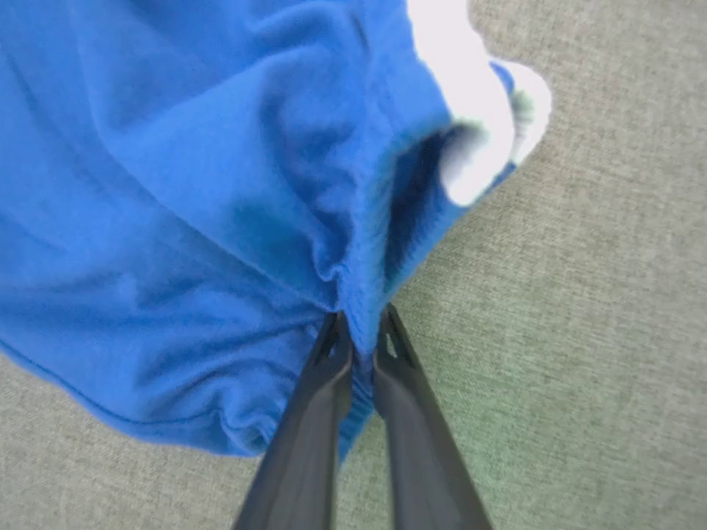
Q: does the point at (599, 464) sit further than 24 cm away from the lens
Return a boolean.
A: False
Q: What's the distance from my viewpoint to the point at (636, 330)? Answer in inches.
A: Roughly 4.1 in
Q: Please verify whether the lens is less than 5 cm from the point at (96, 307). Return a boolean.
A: False
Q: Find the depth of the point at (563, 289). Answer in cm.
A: Roughly 10.5 cm
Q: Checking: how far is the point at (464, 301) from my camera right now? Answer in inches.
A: Roughly 4.2 in
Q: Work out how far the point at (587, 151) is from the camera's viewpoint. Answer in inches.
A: Roughly 4.2 in
